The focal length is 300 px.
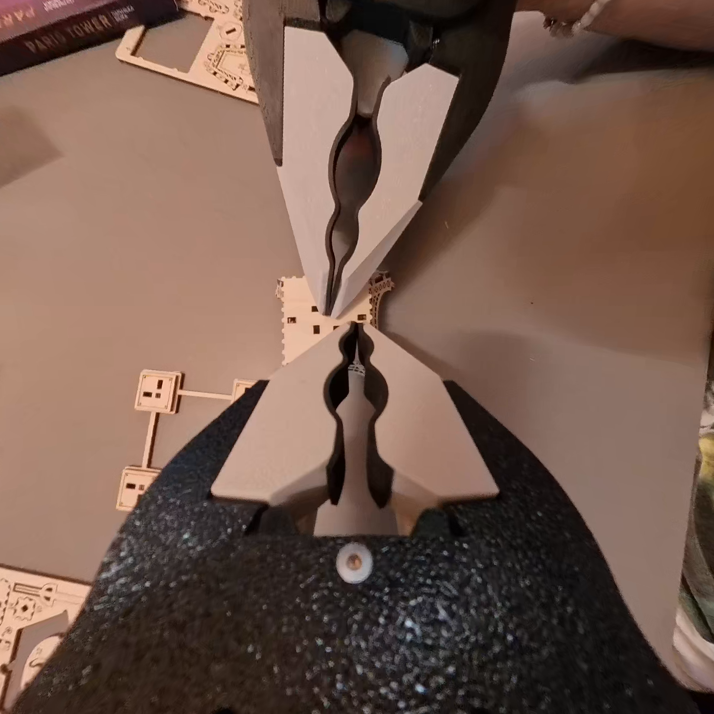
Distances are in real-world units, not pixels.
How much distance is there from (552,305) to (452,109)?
4.93 inches

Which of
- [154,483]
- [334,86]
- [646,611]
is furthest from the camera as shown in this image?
[646,611]

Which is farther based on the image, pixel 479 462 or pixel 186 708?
pixel 479 462

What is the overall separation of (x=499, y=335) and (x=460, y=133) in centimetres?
10.9

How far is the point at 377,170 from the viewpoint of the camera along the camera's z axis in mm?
122

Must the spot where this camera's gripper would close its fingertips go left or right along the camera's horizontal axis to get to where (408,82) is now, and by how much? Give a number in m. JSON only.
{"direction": "right", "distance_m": 0.018}

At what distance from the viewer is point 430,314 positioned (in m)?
0.185

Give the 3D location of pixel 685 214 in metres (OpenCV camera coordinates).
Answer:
(0.202, -0.088, 0.184)

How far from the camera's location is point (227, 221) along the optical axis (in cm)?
19.8

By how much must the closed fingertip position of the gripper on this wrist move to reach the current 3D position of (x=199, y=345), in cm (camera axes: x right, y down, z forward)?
(-10.0, 0.7, 3.7)

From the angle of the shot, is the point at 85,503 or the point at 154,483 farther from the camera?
the point at 85,503

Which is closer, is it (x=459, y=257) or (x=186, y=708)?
(x=186, y=708)

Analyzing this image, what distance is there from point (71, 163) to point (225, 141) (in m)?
0.110

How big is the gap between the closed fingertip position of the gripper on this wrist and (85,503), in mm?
196

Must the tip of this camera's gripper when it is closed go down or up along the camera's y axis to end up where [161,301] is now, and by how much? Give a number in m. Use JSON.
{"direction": "up", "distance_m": 0.021}

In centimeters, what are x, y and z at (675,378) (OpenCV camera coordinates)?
(18.4, 1.2, 17.3)

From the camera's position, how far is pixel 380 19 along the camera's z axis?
10.5 cm

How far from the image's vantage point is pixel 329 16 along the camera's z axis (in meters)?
0.099

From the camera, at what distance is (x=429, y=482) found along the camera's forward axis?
67mm

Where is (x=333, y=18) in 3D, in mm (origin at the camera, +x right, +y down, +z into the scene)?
(-8, -112, 100)

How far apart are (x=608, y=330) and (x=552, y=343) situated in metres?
0.033

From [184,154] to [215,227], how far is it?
0.059 metres

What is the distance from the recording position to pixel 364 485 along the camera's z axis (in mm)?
175

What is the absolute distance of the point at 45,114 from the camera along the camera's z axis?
21.4cm

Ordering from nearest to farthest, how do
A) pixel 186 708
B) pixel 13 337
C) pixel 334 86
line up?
pixel 186 708 → pixel 334 86 → pixel 13 337

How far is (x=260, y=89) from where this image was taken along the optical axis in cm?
10.6

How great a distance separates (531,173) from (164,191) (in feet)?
0.796
